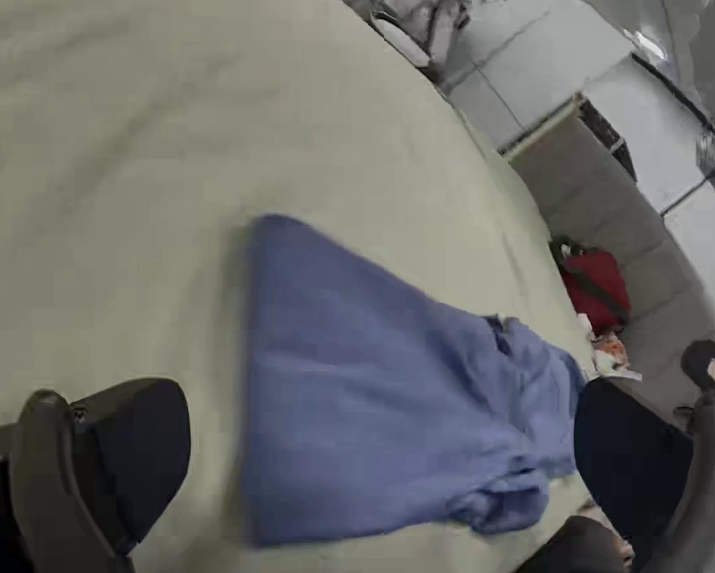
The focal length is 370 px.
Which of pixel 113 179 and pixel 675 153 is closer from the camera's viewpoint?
pixel 113 179

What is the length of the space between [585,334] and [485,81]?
2.926 m

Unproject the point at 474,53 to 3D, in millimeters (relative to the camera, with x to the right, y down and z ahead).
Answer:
(1159, -2283, 2990)

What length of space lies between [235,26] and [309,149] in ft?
0.529

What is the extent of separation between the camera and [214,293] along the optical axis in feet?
0.522

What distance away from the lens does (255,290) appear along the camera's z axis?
0.563 ft

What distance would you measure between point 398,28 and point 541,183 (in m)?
1.678

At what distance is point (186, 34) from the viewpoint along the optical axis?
0.728 feet

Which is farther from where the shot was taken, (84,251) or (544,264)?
(544,264)

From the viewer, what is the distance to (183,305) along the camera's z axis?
14.5cm

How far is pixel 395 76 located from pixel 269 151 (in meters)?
0.567

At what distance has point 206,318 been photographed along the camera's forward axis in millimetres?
151

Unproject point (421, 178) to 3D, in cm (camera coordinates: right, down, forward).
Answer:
(8.1, -13.5, 44.3)

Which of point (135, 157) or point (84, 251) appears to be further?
point (135, 157)

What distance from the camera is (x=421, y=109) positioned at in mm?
670

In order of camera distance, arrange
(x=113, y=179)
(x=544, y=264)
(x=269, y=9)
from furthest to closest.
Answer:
(x=544, y=264) > (x=269, y=9) > (x=113, y=179)

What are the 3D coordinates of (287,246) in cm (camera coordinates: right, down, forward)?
(-3.7, -2.0, 19.2)

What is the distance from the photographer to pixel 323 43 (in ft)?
1.458

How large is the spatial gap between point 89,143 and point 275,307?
120 mm

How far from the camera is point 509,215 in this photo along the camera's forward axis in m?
0.755

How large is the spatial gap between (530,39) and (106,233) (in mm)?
3646

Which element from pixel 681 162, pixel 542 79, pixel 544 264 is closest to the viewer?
pixel 544 264

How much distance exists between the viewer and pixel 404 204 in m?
0.362
